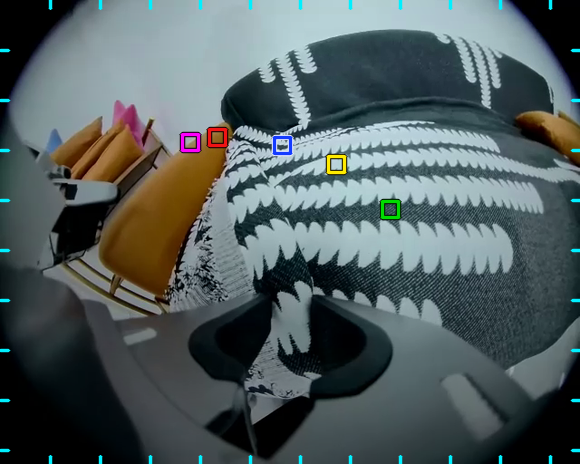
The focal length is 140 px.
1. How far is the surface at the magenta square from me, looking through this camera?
approximately 31.4 centimetres
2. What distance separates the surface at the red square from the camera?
approximately 34.7 centimetres
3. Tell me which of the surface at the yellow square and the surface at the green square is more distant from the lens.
the surface at the yellow square
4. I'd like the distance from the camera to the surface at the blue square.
approximately 40.1 centimetres
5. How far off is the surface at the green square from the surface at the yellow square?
approximately 11.2 centimetres
